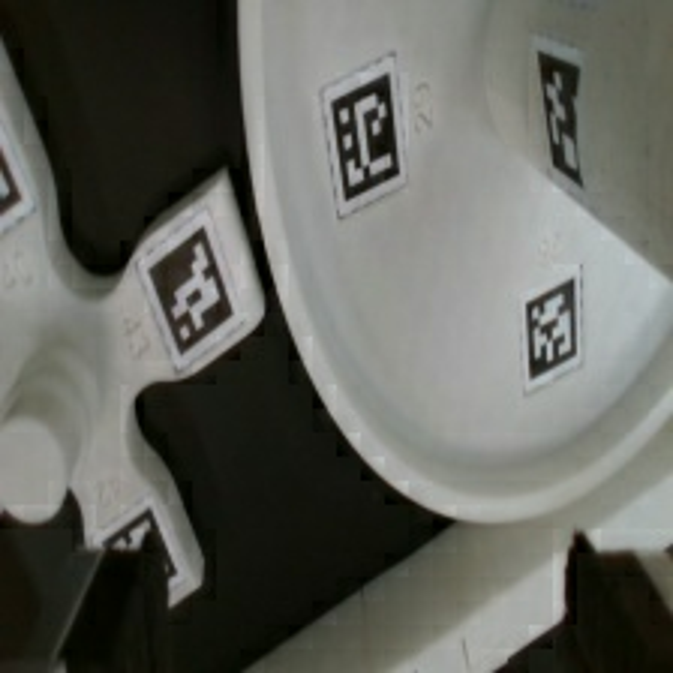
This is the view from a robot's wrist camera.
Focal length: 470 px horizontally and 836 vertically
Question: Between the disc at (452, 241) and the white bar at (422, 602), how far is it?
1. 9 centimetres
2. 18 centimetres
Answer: 1

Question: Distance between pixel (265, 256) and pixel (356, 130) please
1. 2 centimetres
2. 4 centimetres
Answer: 2

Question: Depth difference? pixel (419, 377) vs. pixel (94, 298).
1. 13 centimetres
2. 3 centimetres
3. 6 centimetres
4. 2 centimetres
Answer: 2

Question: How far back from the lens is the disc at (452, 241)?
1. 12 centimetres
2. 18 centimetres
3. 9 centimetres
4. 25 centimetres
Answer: 2

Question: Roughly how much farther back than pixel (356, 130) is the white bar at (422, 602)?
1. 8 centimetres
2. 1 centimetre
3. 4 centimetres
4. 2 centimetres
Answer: 3

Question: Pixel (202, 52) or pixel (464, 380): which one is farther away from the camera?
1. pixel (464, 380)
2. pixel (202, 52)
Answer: 1

